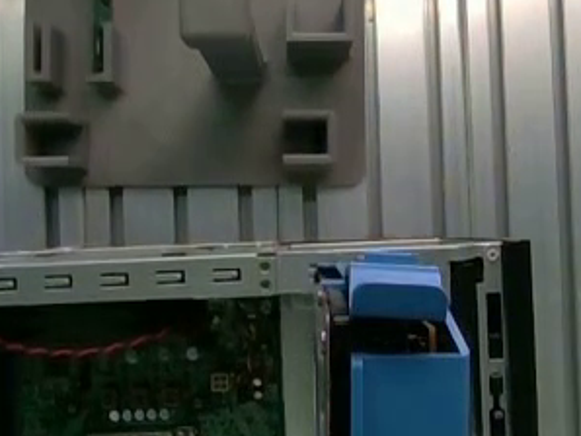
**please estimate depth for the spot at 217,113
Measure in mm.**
The camera is 472 mm from the spot at 217,113.

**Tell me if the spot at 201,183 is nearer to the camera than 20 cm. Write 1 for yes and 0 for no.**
0

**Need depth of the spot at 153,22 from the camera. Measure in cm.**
Looks like 47.2 cm.

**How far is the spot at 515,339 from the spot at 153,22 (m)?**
My estimate is 0.293 m.

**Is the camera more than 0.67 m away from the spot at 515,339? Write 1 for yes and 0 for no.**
0

